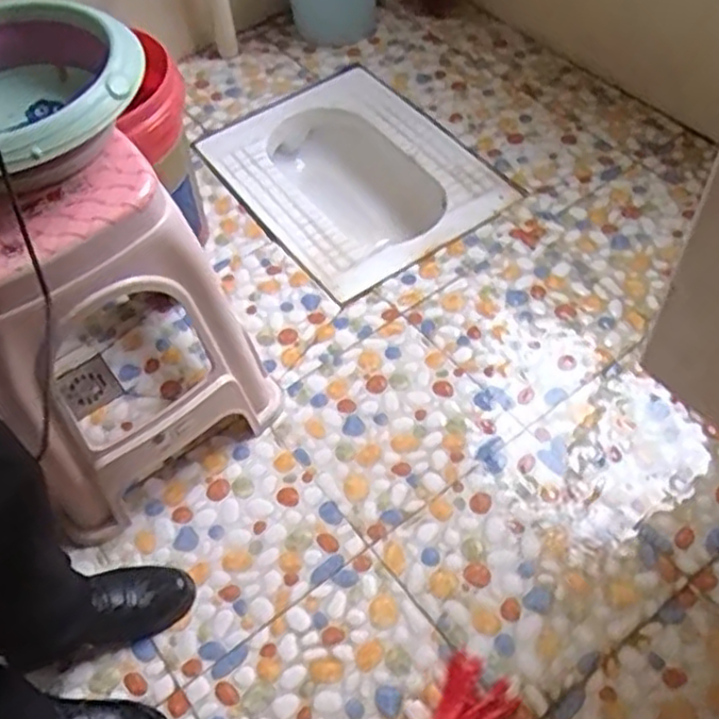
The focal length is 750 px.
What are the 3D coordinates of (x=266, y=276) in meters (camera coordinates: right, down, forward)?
(-0.170, -0.152, 1.365)

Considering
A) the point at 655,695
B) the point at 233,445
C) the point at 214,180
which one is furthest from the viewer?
the point at 214,180

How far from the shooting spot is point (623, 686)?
902 mm

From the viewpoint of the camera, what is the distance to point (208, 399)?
104.6 centimetres

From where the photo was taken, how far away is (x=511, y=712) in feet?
2.92

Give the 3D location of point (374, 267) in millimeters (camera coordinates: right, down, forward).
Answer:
(28, -169, 1372)

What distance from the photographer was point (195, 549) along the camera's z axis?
1.05m

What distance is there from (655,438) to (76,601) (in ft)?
2.72

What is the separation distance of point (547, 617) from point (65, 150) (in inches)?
31.50

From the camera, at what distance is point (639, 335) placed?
1.22 metres

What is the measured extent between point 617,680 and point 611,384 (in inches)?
17.58

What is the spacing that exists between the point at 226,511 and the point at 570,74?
4.070 ft

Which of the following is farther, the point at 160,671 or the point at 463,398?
the point at 463,398

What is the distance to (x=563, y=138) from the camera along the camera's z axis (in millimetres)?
1556

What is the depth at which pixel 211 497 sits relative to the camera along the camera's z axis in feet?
3.58

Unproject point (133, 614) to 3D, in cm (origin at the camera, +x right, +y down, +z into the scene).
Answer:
(-28.5, 32.1, 94.3)

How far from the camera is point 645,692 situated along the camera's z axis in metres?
0.90

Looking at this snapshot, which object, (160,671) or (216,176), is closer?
(160,671)

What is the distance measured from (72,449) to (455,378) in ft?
1.89

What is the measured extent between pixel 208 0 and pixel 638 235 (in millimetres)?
1090

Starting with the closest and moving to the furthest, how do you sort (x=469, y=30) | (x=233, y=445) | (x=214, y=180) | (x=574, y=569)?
(x=574, y=569), (x=233, y=445), (x=214, y=180), (x=469, y=30)

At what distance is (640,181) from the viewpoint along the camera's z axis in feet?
4.74

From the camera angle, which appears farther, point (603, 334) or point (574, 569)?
point (603, 334)
